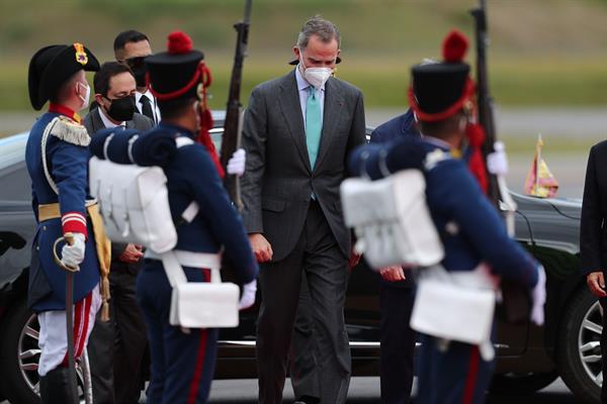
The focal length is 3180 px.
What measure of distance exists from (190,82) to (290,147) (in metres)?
3.85

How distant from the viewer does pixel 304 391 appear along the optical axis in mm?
16781

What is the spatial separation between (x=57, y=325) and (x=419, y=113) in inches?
141

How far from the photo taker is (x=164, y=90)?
516 inches

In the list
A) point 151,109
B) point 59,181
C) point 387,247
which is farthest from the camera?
point 151,109

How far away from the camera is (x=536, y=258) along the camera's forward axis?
18.8m

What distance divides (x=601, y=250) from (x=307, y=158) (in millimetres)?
1642

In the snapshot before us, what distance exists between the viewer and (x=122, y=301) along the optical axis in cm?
1698

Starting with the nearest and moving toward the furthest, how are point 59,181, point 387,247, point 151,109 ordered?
point 387,247
point 59,181
point 151,109

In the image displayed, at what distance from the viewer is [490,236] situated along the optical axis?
37.8 ft

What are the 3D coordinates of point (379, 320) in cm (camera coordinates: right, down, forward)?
(45, 69, 1855)

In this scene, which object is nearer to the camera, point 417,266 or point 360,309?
point 417,266

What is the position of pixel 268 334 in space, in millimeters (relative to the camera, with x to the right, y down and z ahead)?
(-186, 710, 16969)

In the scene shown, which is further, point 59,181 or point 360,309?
point 360,309

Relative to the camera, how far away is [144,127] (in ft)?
56.9

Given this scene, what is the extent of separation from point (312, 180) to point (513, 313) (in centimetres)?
484

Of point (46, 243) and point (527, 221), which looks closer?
point (46, 243)

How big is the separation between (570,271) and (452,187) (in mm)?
7564

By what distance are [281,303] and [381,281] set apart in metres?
0.58

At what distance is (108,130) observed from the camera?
13.7m

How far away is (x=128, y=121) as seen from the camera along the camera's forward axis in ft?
56.9

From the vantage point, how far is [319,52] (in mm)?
16781

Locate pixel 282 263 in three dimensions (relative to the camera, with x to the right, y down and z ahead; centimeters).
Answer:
(-11, 32, 1687)
